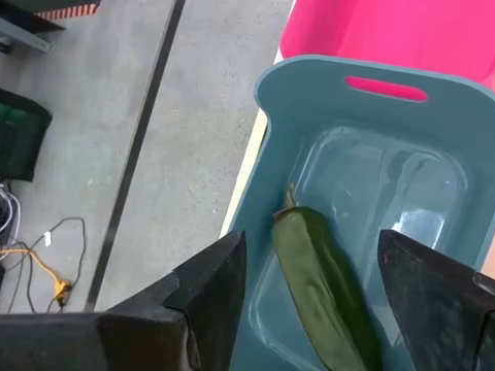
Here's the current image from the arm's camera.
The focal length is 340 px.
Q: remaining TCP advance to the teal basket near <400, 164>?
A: 12.4 cm in the pointing direction.
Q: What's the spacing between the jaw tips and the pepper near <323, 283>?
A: Roughly 10.8 cm.
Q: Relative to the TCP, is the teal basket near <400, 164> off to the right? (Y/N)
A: Y.
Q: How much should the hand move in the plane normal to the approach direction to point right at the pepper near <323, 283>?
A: The gripper should go 1.6 cm right and 7.2 cm down.
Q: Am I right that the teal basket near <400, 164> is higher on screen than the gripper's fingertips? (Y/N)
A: Y.
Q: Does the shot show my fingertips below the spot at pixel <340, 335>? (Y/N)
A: N.
